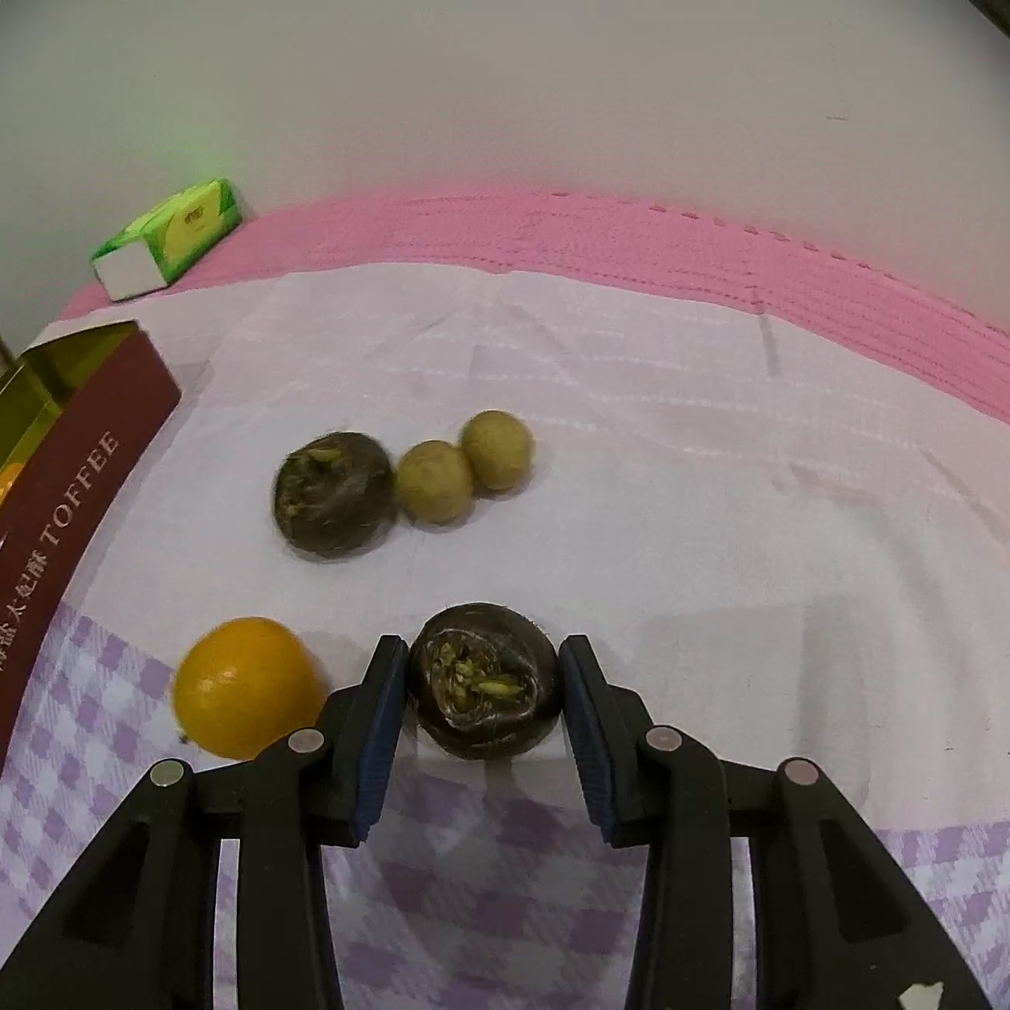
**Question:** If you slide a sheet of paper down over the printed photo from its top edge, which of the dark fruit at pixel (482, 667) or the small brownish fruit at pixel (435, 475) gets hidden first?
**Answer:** The small brownish fruit.

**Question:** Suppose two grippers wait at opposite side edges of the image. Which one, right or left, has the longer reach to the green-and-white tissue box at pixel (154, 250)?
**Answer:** Right.

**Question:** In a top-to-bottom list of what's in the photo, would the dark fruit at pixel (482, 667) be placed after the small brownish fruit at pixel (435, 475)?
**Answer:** Yes.

